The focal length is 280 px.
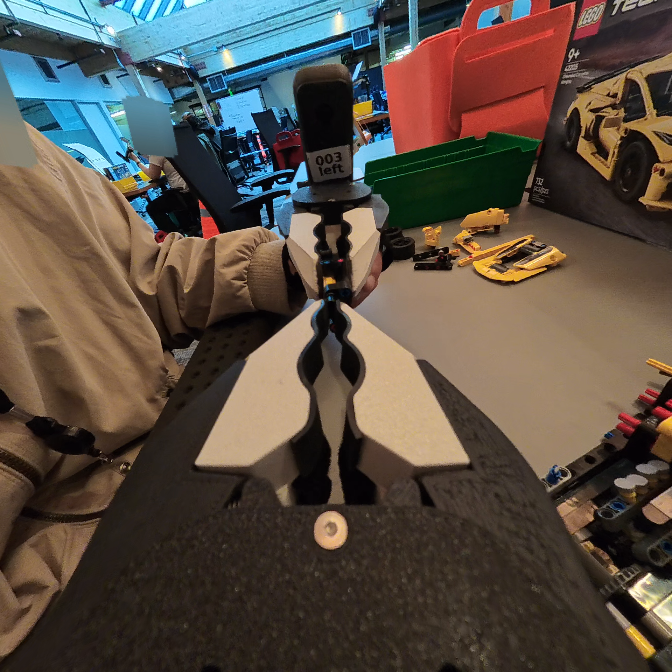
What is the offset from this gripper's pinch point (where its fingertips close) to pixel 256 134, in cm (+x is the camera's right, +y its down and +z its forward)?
(-135.0, -338.7, 460.9)

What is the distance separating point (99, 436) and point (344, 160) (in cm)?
35.3

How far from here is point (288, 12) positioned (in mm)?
4822

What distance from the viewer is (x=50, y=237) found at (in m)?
0.269

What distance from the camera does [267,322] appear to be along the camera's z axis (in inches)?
15.41

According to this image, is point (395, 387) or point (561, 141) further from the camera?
point (561, 141)

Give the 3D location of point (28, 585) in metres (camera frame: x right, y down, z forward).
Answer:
(-0.238, 0.193, 0.218)

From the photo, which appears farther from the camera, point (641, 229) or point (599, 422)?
point (641, 229)

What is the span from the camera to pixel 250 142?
4.827 m

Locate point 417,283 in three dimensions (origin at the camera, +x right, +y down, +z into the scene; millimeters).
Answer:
(117, -76, 406)

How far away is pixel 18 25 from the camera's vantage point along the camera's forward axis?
4.062 m

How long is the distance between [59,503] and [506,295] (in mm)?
528

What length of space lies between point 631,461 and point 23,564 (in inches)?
17.35

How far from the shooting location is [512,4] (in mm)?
3244

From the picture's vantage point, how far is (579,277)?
13.33 inches

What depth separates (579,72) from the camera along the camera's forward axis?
392 mm

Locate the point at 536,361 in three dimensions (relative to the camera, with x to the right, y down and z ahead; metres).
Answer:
(0.185, 0.023, 0.261)

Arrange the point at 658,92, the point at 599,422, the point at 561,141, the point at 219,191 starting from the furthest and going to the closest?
1. the point at 219,191
2. the point at 561,141
3. the point at 658,92
4. the point at 599,422

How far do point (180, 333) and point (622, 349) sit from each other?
0.510 meters

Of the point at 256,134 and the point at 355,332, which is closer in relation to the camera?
the point at 355,332

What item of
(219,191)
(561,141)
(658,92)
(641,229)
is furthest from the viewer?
(219,191)

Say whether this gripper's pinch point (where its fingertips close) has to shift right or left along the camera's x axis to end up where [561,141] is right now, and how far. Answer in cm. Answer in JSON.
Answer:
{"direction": "right", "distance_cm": 35.1}

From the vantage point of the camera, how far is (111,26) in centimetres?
464.3

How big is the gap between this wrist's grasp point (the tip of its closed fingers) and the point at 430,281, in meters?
0.293

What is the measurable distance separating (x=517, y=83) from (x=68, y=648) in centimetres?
90.0

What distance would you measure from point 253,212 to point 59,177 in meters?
0.914

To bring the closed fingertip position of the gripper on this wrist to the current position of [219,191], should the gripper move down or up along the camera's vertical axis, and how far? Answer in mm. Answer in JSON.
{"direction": "up", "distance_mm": 617}
